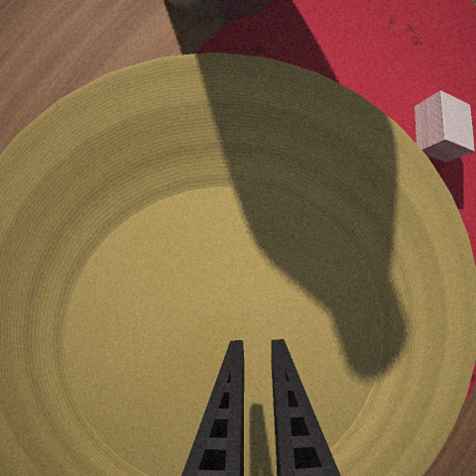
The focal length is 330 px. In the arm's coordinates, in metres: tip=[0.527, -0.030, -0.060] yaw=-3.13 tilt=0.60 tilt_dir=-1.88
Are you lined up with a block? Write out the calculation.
Block: at (444, 127)
Where the gripper would land, going straight down: (242, 331)
Error right in the image ≈ 0.096 m
Error up in the image ≈ 0.087 m
Image right, in the arm's axes = (cos(yaw), sin(yaw)) = (cos(-3.13), sin(-3.13)) = (-1.000, -0.012)
Image up, in the arm's axes = (-sin(yaw), cos(yaw)) = (0.012, -1.000)
Move = error right × image right + error up × image up = 0.096 × (-1.000, -0.012) + 0.087 × (0.012, -1.000) = (-0.095, -0.088) m
New position = tip + move = (0.527, -0.030) + (-0.095, -0.088) = (0.432, -0.118) m
Distance to move = √((-0.095)² + (-0.088)²) = 0.129 m
Lined up (within 0.02 m)? 0.129 ≥ 0.02, so no
